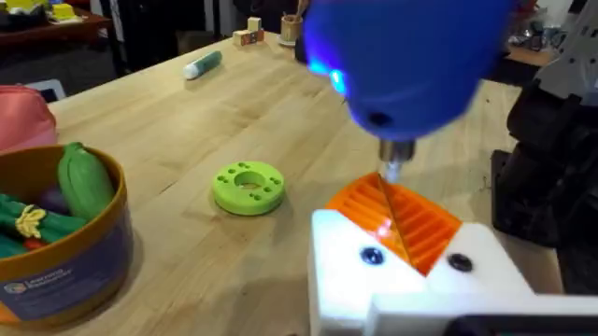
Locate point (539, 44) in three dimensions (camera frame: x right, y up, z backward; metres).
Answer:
(1.072, 0.561, -1.499)

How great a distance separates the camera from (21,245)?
0.251 metres

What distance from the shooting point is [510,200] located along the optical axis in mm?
448

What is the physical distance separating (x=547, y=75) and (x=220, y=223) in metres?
0.392

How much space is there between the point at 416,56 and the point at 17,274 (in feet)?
0.884

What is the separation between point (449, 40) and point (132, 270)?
34.3 centimetres

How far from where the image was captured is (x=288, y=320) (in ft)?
0.981

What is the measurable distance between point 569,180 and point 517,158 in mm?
60

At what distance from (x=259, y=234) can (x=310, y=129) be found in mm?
256

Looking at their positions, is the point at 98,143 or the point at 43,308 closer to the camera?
the point at 43,308

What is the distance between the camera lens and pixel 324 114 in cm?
63.1

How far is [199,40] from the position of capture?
95.46 inches

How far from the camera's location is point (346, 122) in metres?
0.609

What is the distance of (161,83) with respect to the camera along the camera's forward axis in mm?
680

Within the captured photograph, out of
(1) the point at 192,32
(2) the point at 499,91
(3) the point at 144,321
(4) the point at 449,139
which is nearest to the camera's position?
(3) the point at 144,321

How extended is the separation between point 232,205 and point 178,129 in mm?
220

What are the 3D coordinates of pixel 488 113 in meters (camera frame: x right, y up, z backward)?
(0.392, 0.119, -0.696)

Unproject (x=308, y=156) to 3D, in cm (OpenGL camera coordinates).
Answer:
(1.9, 2.3, -51.3)

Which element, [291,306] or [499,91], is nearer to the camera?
[291,306]

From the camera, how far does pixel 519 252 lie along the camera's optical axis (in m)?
0.388

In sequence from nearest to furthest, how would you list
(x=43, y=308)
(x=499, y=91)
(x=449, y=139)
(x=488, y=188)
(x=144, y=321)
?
1. (x=43, y=308)
2. (x=144, y=321)
3. (x=488, y=188)
4. (x=449, y=139)
5. (x=499, y=91)

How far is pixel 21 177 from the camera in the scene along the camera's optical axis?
0.309m

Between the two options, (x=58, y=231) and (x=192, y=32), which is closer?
(x=58, y=231)
